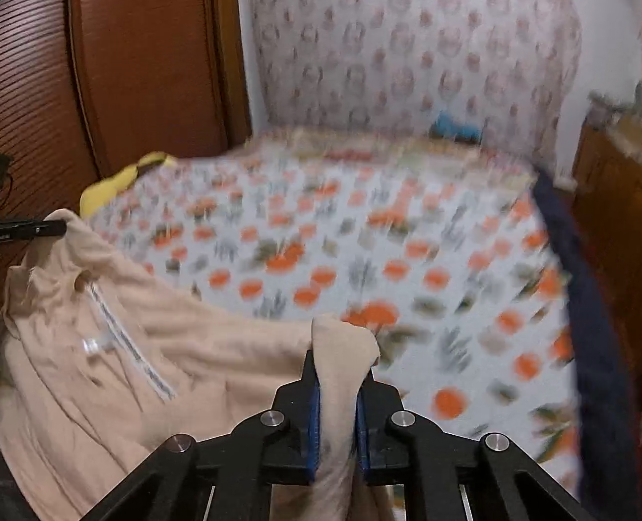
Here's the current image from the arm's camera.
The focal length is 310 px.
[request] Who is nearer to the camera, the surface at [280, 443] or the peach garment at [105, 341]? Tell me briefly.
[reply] Pretty sure it's the surface at [280, 443].
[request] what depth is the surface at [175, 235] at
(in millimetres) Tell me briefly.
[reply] Looks like 347 millimetres.
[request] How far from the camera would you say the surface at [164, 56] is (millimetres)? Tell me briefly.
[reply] Close to 879 millimetres.
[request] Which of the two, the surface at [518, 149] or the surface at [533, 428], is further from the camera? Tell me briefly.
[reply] The farther one is the surface at [518, 149].
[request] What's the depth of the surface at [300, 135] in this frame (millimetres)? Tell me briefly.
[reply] That's 1478 millimetres.
